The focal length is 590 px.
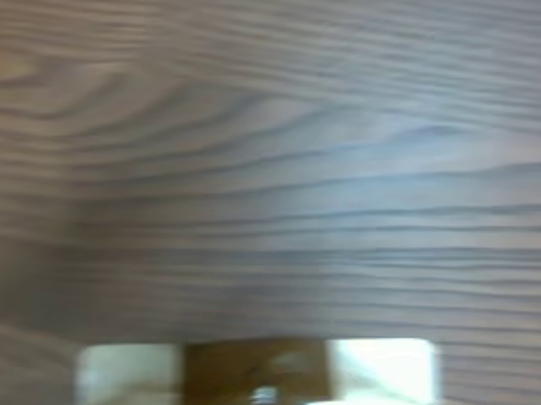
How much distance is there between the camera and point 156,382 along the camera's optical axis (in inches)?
10.00

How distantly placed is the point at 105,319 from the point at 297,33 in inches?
6.02

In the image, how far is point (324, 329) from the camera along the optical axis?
10.34 inches

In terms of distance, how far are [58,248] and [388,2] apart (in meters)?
0.18

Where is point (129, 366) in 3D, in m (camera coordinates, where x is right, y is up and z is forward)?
(-0.064, -0.074, 0.257)

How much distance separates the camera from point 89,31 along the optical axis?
0.847 feet

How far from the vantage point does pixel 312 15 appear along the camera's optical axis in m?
0.26

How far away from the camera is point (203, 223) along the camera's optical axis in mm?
261

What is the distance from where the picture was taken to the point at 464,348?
265 millimetres

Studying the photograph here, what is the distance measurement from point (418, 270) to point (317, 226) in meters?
0.05

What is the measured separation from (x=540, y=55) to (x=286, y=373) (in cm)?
17.3

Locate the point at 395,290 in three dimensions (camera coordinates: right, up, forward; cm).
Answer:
(5.4, -3.9, 26.3)

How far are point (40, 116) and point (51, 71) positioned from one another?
0.02 m

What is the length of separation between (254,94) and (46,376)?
0.524 feet

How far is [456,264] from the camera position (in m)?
0.26

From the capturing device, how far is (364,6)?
26.2 cm

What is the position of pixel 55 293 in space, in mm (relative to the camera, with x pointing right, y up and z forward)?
(-99, -42, 258)

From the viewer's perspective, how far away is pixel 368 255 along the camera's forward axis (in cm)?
26.3
